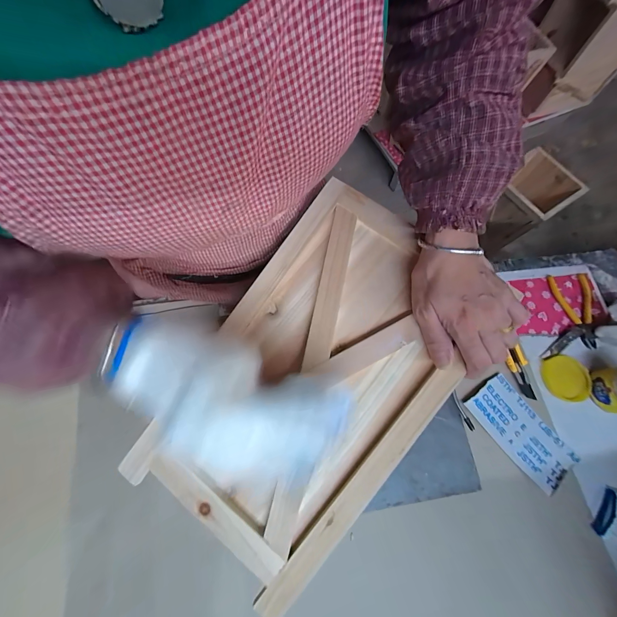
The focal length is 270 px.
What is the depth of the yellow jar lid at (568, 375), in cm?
49.3
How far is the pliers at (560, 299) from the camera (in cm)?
53.3
